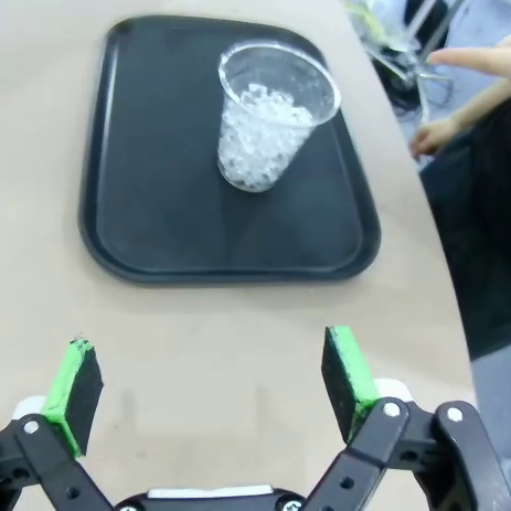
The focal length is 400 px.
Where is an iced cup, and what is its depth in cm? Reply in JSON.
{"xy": [268, 120], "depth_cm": 28.6}
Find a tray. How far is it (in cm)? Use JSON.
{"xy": [142, 202], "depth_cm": 34.5}
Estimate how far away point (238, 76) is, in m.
0.32
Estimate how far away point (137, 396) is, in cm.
26.9
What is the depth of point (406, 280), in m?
0.35
